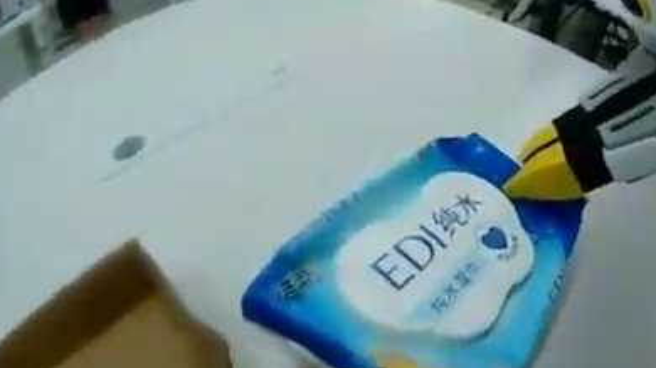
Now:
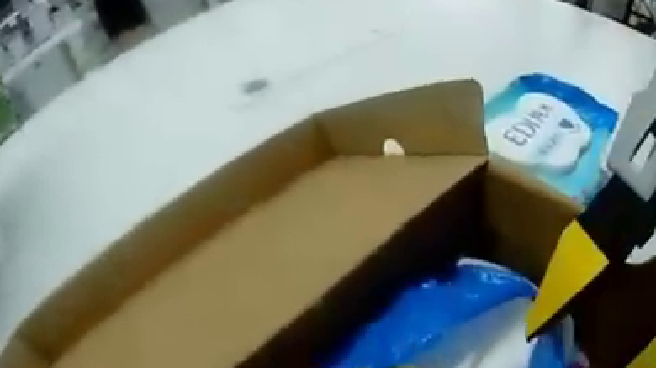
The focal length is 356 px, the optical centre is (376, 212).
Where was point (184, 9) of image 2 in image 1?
[143, 0]
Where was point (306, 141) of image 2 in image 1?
[134, 270]
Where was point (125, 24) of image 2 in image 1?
[81, 14]
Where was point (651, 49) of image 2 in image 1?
hidden
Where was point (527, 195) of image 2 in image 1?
out of view
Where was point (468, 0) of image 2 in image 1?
[409, 26]
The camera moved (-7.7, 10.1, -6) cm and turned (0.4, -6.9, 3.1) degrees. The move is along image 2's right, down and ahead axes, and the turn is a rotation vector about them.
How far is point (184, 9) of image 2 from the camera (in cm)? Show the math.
In image 1: (143, 0)
Lens distortion: too large to triangulate
Depth ≈ 213.6 cm
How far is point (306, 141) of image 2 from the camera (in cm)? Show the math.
In image 1: (134, 270)
Lens distortion: too large to triangulate
Depth ≈ 26.8 cm
